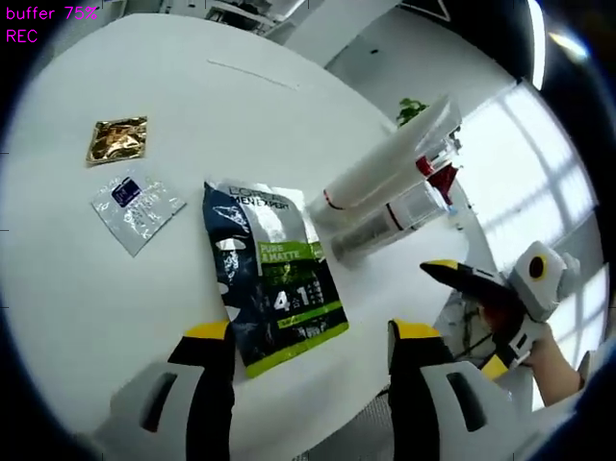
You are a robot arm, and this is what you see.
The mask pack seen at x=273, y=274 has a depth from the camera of 162 millimeters.
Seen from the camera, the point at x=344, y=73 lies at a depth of 2580 millimeters.
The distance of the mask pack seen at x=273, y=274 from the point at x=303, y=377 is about 93 millimeters.
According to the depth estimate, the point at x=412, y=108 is 756 millimeters from the camera.
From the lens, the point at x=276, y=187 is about 217 millimeters away.
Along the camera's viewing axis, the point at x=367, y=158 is 169 millimeters out.
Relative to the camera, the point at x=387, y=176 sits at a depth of 175 millimeters.
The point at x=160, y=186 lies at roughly 133 millimeters from the camera.
